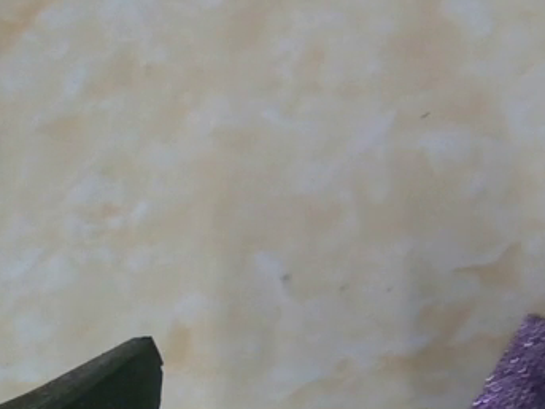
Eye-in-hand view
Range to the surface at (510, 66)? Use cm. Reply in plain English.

That's 27.2 cm.

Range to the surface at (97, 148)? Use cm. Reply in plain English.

That's 35.2 cm.

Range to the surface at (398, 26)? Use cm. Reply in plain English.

That's 30.0 cm.

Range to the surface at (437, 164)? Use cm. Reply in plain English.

That's 27.4 cm.

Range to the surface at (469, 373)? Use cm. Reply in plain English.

That's 24.5 cm.

